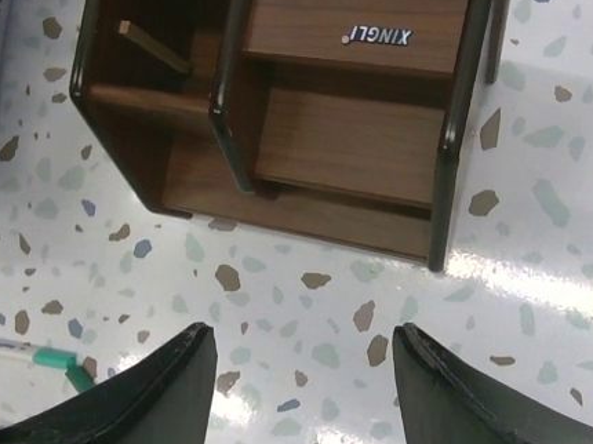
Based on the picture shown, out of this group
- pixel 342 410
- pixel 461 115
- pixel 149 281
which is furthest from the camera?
pixel 149 281

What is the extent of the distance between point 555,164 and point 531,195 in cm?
2.2

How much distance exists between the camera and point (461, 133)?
0.694 ft

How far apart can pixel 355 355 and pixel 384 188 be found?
0.128m

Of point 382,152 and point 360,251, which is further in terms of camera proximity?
point 360,251

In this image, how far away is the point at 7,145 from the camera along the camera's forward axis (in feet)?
1.456

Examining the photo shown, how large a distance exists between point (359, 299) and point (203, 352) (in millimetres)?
226

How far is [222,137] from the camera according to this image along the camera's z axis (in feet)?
0.834

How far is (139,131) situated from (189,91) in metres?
0.048

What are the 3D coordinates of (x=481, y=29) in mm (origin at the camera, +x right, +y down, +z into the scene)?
(72, -74, 213)

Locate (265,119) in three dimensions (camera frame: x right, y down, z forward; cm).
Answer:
(-1.6, -5.2, 28.4)

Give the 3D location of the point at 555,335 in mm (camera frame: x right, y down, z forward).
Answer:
(152, 67, 310)

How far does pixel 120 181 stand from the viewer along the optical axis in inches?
16.10

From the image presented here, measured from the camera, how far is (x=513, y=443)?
64 millimetres

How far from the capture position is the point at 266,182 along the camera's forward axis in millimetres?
322

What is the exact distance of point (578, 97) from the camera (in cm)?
32.5

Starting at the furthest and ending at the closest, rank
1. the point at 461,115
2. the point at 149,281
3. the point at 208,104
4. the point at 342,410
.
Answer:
the point at 149,281, the point at 342,410, the point at 208,104, the point at 461,115

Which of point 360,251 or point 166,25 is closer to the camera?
point 166,25

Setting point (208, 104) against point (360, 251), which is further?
point (360, 251)

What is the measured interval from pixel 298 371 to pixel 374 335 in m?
0.056

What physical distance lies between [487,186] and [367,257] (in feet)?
0.281

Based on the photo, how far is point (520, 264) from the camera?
0.321 metres

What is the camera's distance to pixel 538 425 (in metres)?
0.075
